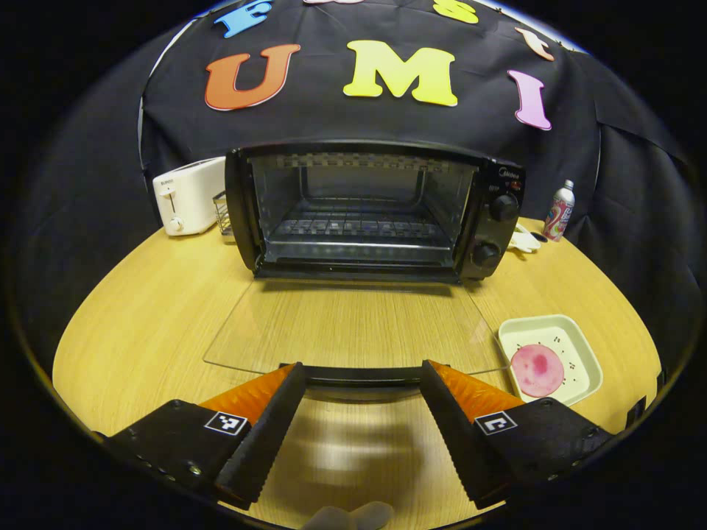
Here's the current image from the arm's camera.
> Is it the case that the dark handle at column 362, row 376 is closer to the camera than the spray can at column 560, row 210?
Yes.
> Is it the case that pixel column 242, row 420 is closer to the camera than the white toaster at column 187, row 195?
Yes.
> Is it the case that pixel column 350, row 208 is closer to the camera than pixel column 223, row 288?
No.
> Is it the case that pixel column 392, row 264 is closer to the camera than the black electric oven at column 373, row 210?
Yes.
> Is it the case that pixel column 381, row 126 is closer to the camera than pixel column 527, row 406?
No.
